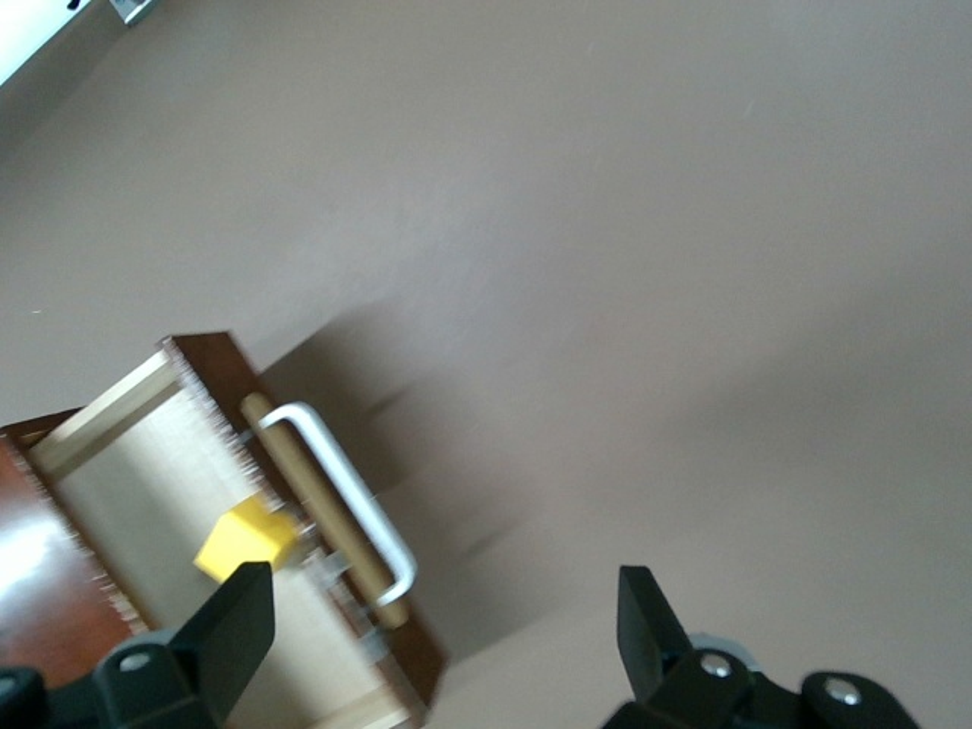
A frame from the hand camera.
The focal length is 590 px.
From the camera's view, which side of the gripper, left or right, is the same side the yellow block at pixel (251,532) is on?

left

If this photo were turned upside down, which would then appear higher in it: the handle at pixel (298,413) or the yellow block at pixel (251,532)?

the yellow block

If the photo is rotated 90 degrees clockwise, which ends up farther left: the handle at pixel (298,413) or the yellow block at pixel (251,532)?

the yellow block

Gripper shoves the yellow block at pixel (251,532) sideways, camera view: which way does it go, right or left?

left

